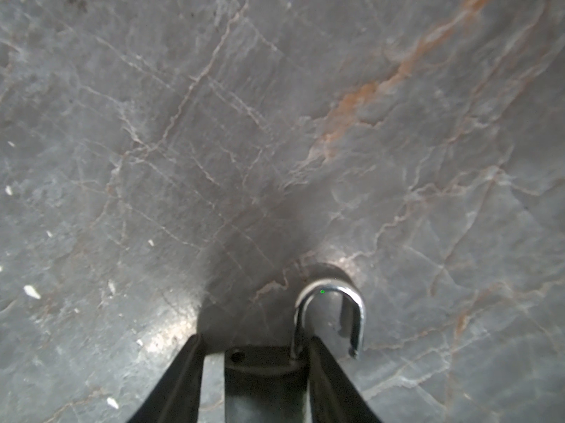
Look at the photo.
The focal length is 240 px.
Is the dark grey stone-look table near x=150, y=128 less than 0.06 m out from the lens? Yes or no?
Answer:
No
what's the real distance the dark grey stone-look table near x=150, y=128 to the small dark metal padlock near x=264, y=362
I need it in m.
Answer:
0.09 m
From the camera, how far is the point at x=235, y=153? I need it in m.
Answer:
0.08 m
